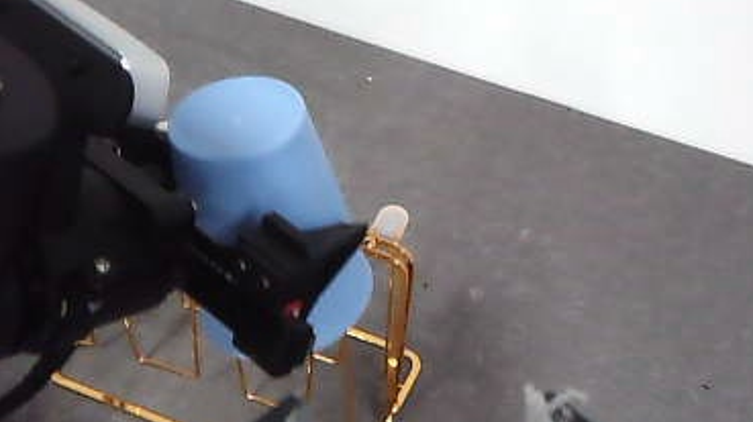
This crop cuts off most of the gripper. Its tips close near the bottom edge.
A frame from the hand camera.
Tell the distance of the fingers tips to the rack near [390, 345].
The rack near [390, 345] is 41.6 cm away.
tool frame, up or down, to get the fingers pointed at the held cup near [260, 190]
You'd move down.
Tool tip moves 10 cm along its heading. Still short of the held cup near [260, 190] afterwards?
yep
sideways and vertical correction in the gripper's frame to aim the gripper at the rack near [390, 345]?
Move 2.6 cm left and 18.5 cm down.
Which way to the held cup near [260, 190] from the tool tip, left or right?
The answer is left.
